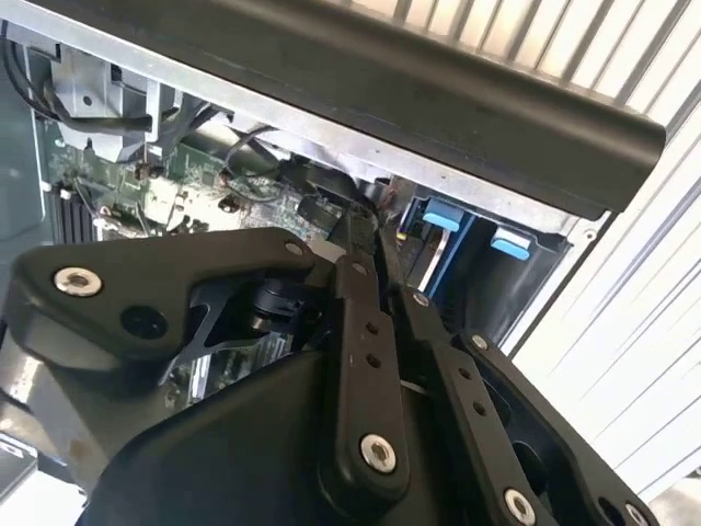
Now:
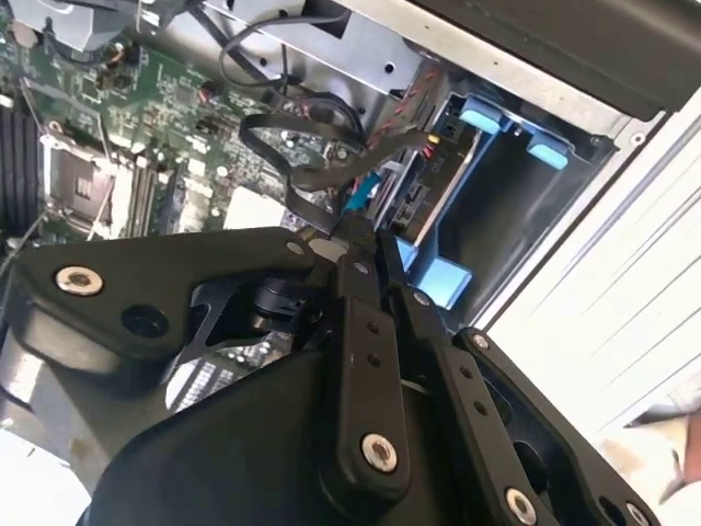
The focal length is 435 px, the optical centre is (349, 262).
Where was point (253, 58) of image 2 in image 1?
[267, 145]
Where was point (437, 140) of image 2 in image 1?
[404, 238]
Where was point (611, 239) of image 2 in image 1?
[633, 289]
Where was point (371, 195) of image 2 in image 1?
hidden
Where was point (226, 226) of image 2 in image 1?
hidden
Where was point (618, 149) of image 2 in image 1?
[572, 245]
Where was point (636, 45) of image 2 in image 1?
[571, 157]
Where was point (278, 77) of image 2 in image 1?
[288, 157]
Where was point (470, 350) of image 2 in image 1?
on the gripper
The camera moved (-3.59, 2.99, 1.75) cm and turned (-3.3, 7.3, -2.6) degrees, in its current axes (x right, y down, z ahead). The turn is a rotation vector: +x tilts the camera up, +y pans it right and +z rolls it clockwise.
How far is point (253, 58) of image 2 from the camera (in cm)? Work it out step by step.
In image 1: (267, 145)
Lens distortion: small
Without the rotation = (267, 145) rotated by (3.3, -7.3, 2.6) degrees = (212, 108)
Disparity in y = 108 − 58 = 50 px
Pixels from centre = 108 − 262 = -154 px
Depth = (focal length × move down − pixels from centre × move ahead) / disparity = (435 × 2.99 − (-154) × 1.75) / 50 = (1300.65 − (-269.5)) / 50 = 1570.15 / 50 = 31.4 cm
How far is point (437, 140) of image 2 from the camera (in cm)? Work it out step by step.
In image 1: (404, 238)
Lens distortion: small
Without the rotation = (404, 238) rotated by (3.3, -7.3, 2.6) degrees = (350, 214)
Disparity in x = 350 − 437 = -87 px
Pixels from centre = 350 − 349 = 1 px
Depth = (focal length × move right − pixels from centre × move ahead) / disparity = (435 × (-3.59) − 1 × 1.75) / (-87) = (-1561.65 − 1.75) / (-87) = -1563.4 / (-87) = 18.0 cm
